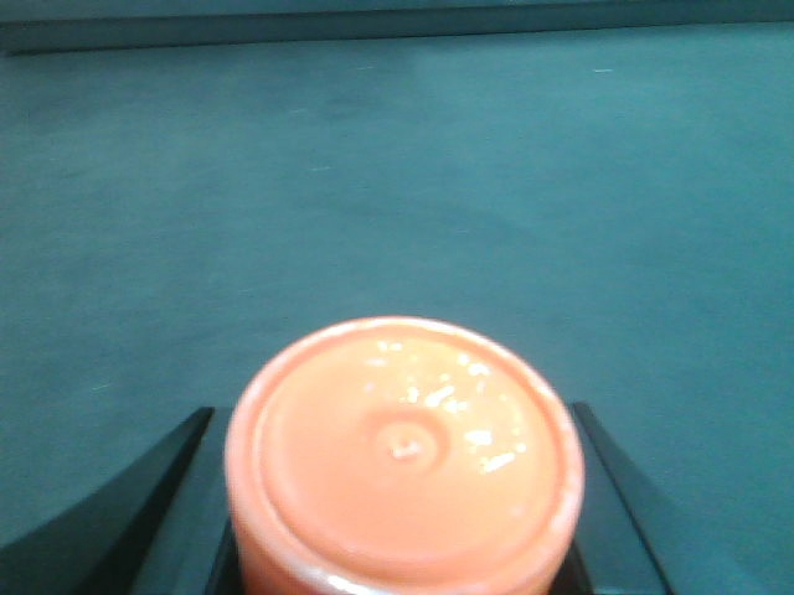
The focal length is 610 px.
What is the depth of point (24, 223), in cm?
58.7
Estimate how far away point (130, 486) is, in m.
0.086
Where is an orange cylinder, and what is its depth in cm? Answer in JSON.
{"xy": [403, 459], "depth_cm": 8.3}
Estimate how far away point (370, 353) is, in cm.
9.7
